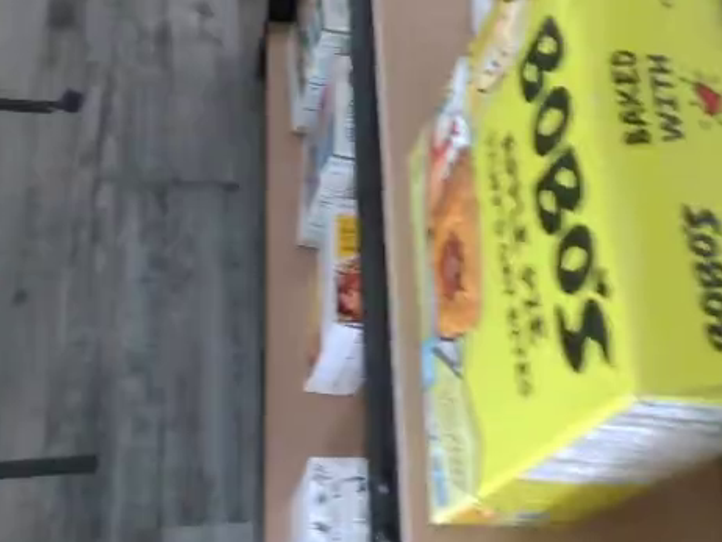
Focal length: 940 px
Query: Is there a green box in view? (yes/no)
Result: yes
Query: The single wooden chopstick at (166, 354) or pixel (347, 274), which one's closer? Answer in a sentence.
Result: I can't spot any single wooden chopstick.
